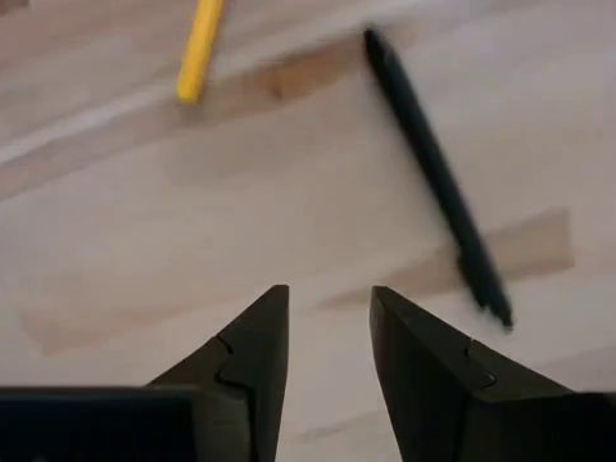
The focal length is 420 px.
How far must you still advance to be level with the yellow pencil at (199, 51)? About 5.9 cm
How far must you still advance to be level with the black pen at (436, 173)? About 6.7 cm
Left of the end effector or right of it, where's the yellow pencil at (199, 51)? Left
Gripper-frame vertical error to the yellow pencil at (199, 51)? Up: 6.6 cm
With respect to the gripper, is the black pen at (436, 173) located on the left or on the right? Right
